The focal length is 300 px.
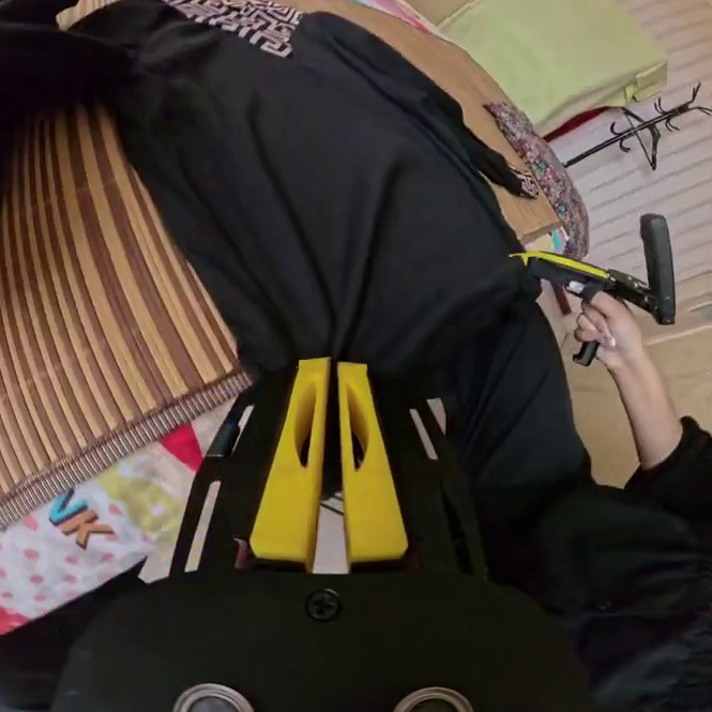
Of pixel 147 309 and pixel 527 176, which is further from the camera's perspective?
pixel 527 176

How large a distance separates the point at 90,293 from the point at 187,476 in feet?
0.379

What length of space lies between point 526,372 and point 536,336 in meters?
0.063

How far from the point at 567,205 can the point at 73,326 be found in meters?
1.040

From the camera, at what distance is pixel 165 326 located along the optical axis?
14.0cm

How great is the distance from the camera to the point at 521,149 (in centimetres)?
62.6

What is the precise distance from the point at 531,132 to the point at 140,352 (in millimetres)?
1107

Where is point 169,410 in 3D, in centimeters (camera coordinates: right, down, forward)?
(-9.5, 2.7, 13.5)

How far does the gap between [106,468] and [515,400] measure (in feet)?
1.453

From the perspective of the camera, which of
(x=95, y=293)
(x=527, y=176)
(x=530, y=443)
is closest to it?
(x=95, y=293)

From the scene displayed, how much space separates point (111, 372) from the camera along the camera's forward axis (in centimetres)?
12.0

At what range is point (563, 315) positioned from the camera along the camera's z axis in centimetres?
225.0

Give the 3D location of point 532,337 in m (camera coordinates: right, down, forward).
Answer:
(0.267, -0.029, 0.415)

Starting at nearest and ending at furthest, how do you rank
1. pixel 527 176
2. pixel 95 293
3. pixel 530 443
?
pixel 95 293 < pixel 530 443 < pixel 527 176

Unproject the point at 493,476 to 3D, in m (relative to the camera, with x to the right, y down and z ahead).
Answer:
(0.185, 0.159, 0.363)

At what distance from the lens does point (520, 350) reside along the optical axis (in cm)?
41.1

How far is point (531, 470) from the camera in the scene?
0.340 m

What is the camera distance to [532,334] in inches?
16.45

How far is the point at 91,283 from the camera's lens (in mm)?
120

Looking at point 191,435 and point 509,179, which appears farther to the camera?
point 509,179

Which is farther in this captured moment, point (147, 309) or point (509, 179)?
point (509, 179)

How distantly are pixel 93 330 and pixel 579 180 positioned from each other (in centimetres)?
257.2

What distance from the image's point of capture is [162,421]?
5.22 inches
